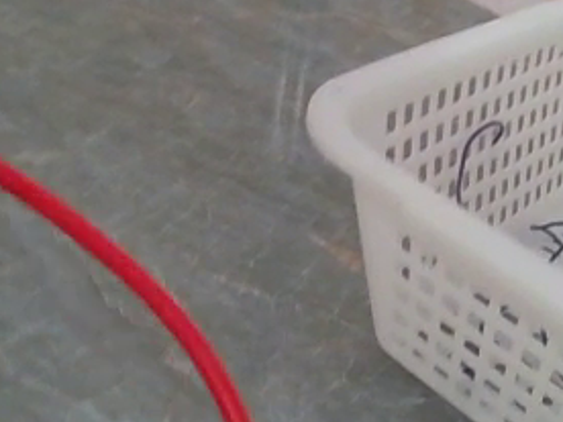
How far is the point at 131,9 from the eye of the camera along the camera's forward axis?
563mm

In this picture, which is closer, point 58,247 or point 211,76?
point 58,247

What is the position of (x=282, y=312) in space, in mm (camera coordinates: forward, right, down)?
(333, 1, 43)

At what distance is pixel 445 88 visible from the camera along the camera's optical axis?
0.310 metres

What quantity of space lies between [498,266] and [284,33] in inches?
15.12

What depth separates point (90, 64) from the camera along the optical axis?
1.610ft

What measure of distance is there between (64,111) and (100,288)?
147mm

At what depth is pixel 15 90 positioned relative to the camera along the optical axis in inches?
17.91

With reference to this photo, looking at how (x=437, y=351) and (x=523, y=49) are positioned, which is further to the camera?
(x=523, y=49)

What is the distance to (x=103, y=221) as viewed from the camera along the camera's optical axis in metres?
0.370

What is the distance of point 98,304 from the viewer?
1.067ft

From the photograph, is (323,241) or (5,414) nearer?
(5,414)

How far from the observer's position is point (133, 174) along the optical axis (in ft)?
1.317

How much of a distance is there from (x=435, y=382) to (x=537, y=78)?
0.150 m

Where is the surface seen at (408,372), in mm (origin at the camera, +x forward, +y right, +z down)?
(313, 51, 64)

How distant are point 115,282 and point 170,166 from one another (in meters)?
0.093

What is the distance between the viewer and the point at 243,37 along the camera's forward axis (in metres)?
0.548

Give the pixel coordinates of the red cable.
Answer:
(111, 264)
